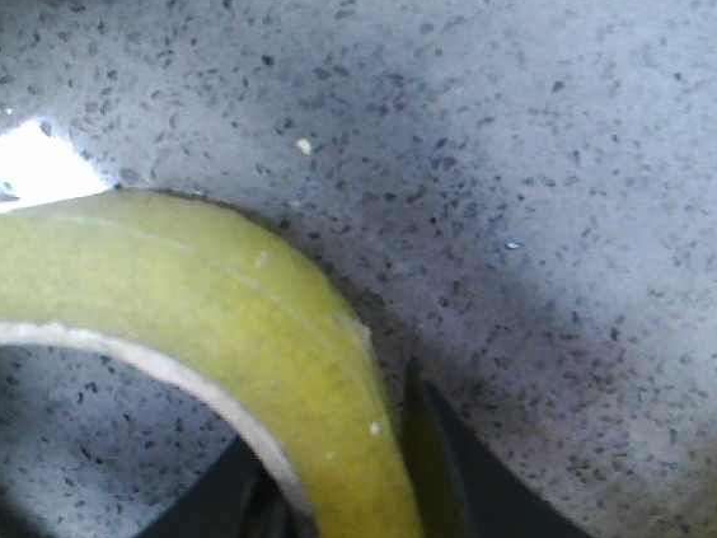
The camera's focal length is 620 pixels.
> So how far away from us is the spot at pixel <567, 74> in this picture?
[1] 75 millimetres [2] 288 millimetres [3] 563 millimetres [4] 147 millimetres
[4] 147 millimetres
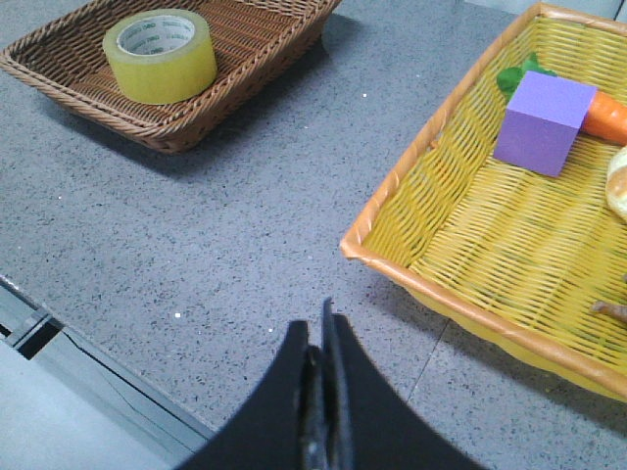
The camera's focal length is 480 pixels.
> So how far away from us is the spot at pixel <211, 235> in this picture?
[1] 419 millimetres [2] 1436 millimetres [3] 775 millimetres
[1] 419 millimetres
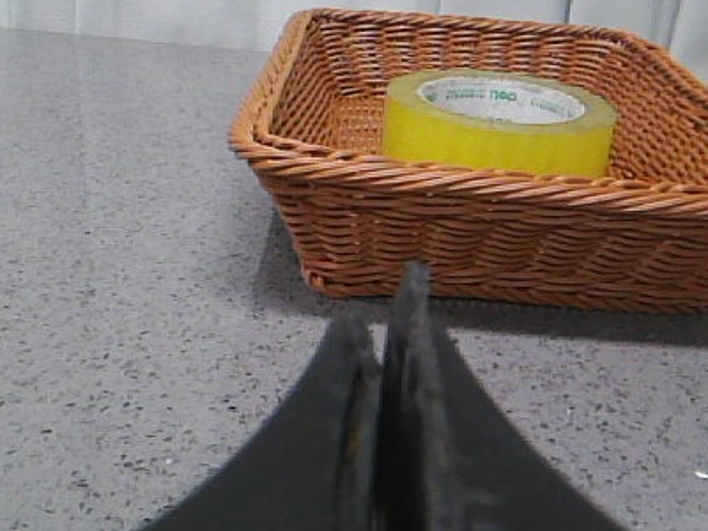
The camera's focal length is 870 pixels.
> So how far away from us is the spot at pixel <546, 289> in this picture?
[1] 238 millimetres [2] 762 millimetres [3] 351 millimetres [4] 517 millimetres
[3] 351 millimetres
